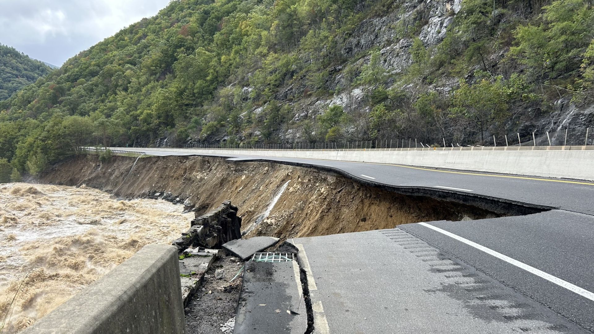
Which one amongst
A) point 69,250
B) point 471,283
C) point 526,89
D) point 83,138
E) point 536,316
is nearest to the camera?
point 536,316

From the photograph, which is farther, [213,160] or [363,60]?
[363,60]

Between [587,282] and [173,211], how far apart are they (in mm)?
28826

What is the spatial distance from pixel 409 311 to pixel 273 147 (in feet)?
167

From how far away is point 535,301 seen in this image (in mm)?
2963

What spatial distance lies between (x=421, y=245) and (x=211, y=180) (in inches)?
1076

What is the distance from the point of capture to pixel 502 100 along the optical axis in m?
28.1

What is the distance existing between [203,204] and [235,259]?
21.5 metres

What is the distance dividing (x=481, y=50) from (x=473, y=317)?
42.3 metres

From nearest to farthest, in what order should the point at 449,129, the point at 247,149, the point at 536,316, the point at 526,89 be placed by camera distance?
the point at 536,316, the point at 526,89, the point at 449,129, the point at 247,149

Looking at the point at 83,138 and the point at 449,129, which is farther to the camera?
the point at 83,138

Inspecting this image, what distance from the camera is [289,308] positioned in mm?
3662

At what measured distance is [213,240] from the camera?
27.2 ft

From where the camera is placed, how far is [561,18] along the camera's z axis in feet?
90.2

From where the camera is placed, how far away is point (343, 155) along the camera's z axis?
28734 millimetres

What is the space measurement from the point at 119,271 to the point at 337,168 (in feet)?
46.1

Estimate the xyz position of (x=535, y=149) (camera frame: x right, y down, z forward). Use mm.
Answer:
(9874, -723, 11984)

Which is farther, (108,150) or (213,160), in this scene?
(108,150)

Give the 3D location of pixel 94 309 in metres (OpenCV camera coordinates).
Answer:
(-1.01, 0.71, 1.44)

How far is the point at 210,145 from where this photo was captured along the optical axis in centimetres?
6844

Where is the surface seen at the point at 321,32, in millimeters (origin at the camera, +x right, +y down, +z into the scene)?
(5658, -30679, 65812)

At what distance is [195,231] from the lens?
760 centimetres

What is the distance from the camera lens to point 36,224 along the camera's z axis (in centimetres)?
2233
